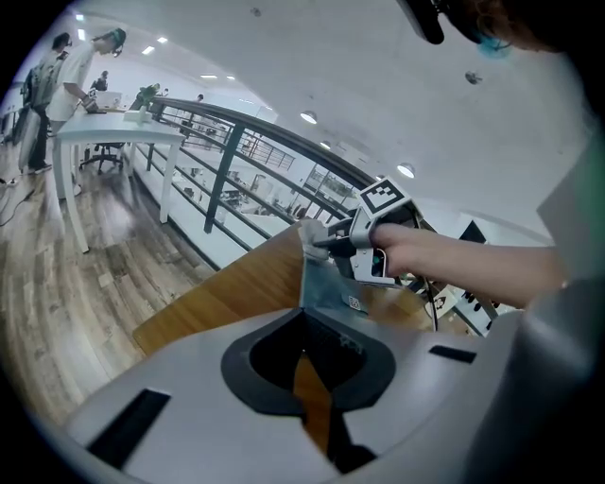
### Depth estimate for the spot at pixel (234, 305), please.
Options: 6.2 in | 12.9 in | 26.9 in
6.2 in

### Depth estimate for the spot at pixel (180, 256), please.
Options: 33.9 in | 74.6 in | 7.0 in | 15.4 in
33.9 in

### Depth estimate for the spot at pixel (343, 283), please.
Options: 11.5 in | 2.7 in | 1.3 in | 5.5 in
11.5 in

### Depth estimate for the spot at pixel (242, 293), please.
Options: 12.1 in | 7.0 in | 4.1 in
7.0 in

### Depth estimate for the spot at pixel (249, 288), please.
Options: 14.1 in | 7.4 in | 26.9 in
7.4 in

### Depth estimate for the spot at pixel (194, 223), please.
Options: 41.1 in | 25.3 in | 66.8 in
41.1 in

